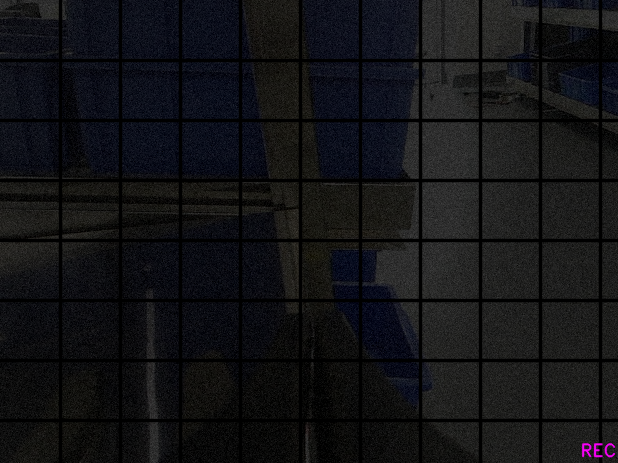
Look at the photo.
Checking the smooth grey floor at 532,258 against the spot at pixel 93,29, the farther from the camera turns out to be the smooth grey floor at 532,258.
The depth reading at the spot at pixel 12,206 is 67.3 cm.
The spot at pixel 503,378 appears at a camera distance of 167.8 cm.
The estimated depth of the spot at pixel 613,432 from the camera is 142.3 cm.
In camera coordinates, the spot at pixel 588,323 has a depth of 200.4 cm.
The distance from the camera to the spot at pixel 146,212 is 68.1 cm.
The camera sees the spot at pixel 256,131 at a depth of 71.8 cm.
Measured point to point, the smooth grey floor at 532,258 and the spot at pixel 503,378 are 104.6 cm apart.
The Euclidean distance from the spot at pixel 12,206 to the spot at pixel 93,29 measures 25.0 cm.
